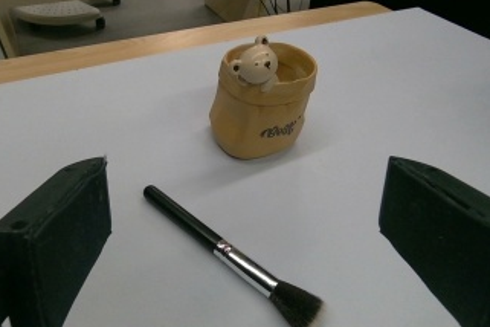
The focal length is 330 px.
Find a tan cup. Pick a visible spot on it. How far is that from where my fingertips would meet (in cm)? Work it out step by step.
Where the fingertips would meet: at (239, 176), depth: about 11.4 cm
Tan cup: at (261, 104), depth: about 25.3 cm
Forward = object depth - fingertip depth = 25.3 - 11.4 = 13.9 cm
Right of the fingertips: about 2.9 cm
Down from the fingertips: about -4.5 cm
Straight-line distance = sqrt(forward^2 + right^2 + down^2) = sqrt(13.9^2 + 2.9^2 + (-4.5)^2) = 14.9 cm
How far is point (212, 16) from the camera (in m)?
2.033
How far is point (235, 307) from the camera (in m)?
0.203
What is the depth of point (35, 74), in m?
0.404
